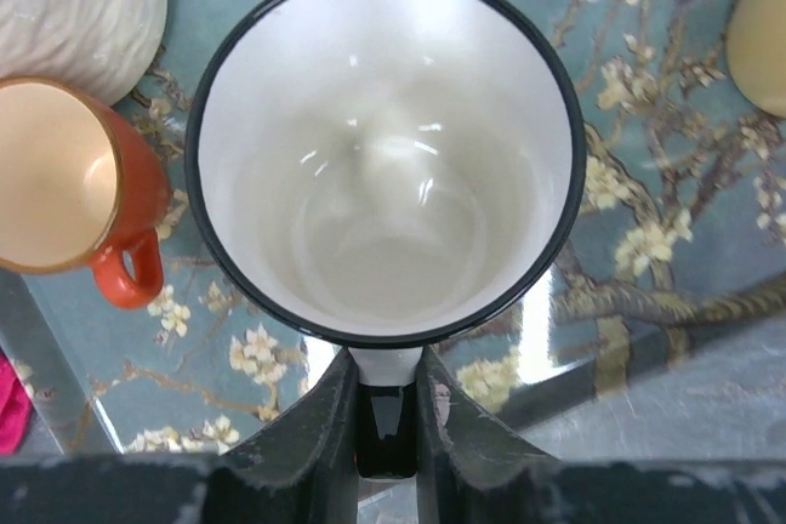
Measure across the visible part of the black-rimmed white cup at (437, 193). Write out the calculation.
Physical size ≈ 8.5 cm
Edges: (189, 193), (581, 193)
Size in the image = 581 − 189 = 392 px
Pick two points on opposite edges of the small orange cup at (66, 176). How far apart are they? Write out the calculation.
Physical size ≈ 6.1 cm
Edges: (33, 273), (93, 99)
Size in the image = √((93 − 33)² + (273 − 99)²) = 184 px
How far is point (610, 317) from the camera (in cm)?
21.7
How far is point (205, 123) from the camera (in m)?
0.114
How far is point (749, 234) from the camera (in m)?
0.210
